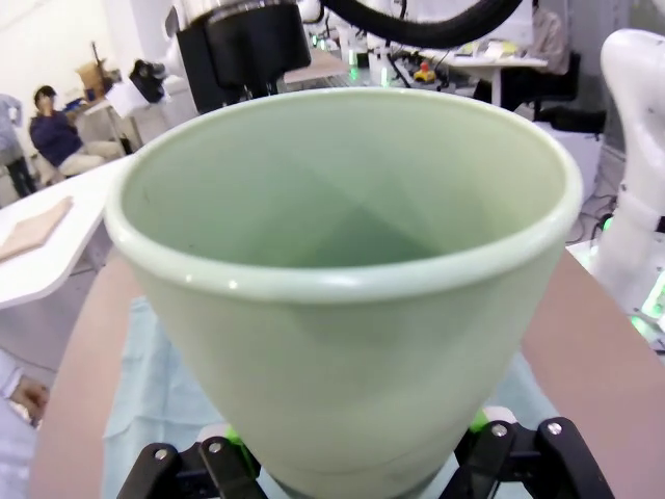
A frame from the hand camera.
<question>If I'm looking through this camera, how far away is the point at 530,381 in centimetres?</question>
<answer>about 23.9 cm</answer>
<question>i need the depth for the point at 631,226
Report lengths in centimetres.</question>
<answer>about 40.0 cm</answer>
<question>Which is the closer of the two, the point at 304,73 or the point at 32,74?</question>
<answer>the point at 304,73</answer>
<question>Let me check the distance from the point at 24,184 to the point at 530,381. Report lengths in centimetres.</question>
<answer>about 512.5 cm</answer>
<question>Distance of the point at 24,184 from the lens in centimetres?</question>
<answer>about 344.1 cm</answer>
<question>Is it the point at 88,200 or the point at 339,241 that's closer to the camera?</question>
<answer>the point at 339,241</answer>
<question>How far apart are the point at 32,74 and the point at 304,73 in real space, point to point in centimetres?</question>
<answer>about 360.9 cm</answer>
